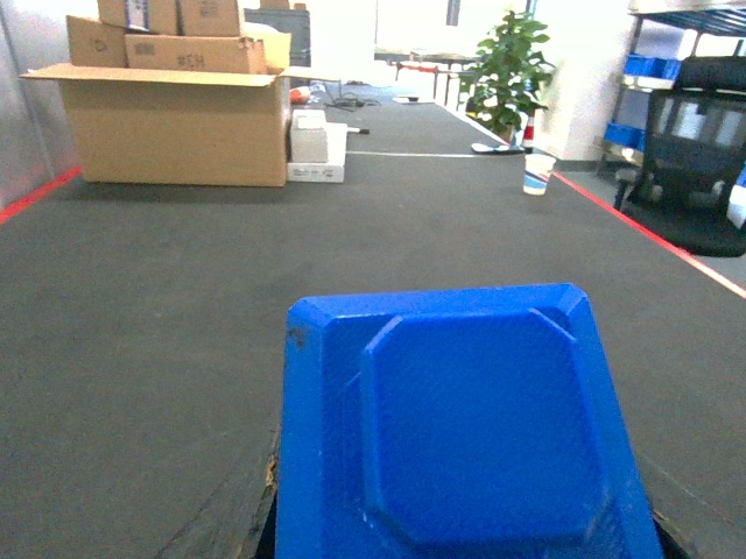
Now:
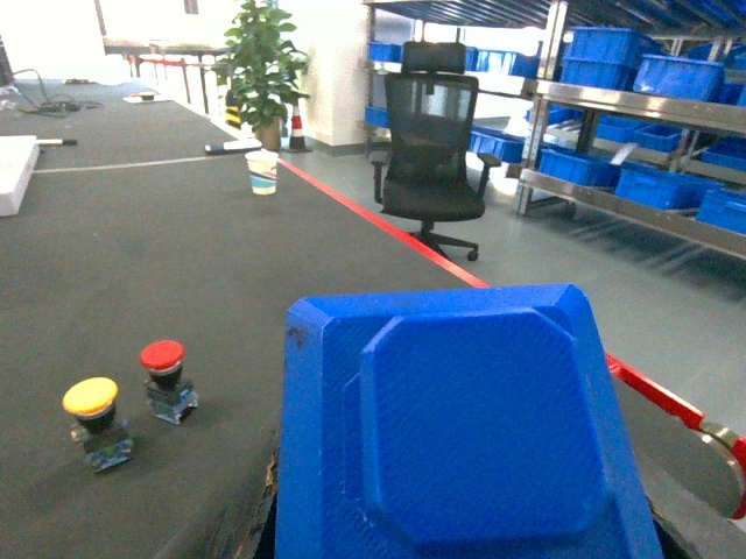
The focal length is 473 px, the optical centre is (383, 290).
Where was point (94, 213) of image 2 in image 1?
[396, 189]
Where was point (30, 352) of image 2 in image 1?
[379, 283]
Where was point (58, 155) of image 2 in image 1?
[358, 141]
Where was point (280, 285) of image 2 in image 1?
[563, 274]
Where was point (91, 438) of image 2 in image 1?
hidden
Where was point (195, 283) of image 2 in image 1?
[488, 258]
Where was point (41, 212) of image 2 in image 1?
[358, 183]
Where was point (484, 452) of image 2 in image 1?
on the gripper
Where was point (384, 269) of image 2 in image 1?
[663, 279]
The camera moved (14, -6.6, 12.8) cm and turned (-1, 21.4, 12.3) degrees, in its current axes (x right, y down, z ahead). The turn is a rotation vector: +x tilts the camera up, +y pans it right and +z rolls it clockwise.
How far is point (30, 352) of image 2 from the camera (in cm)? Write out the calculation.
In image 1: (379, 283)
Lens distortion: small
Without the rotation = (379, 283) rotated by (1, -21.4, -12.3) degrees = (192, 295)
Shift in x = 192 - 30 = 162 px
Pixels from centre = 192 - 383 = -191 px
Depth = (focal length * move right - pixels from centre * move ahead) / shift = (473 * 14 - (-191) * 12.8) / 162 = (6622 - (-2444.8)) / 162 = 9066.8 / 162 = 56.0 cm
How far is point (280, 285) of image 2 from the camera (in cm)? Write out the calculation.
In image 1: (563, 274)
Lens distortion: small
Without the rotation = (563, 274) rotated by (1, -21.4, -12.3) degrees = (372, 250)
Shift in x = 372 - 280 = 92 px
Pixels from centre = 372 - 383 = -11 px
Depth = (focal length * move right - pixels from centre * move ahead) / shift = (473 * 14 - (-11) * 12.8) / 92 = (6622 - (-140.8)) / 92 = 6762.8 / 92 = 73.5 cm
